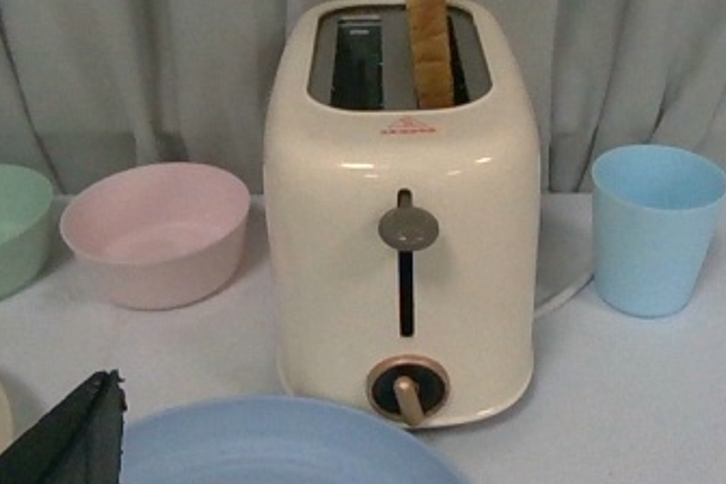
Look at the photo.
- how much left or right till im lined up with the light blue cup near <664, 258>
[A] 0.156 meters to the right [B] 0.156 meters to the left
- A
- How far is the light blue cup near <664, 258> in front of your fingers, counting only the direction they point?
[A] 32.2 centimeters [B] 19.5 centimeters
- A
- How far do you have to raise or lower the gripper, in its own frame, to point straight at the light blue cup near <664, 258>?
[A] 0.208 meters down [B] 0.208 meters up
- A
